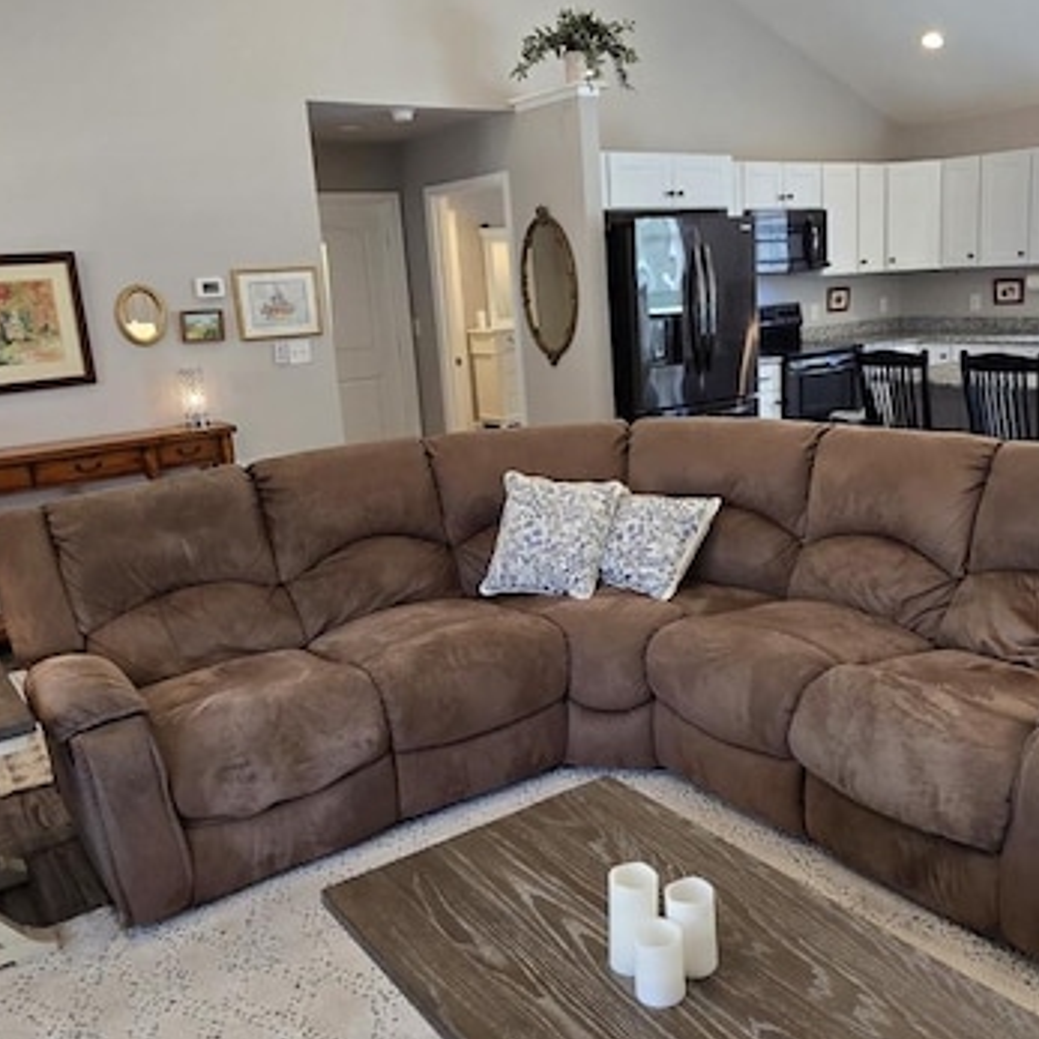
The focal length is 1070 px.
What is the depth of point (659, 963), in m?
1.57
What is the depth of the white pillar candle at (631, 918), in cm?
164.0
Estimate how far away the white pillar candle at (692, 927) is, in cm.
161.5
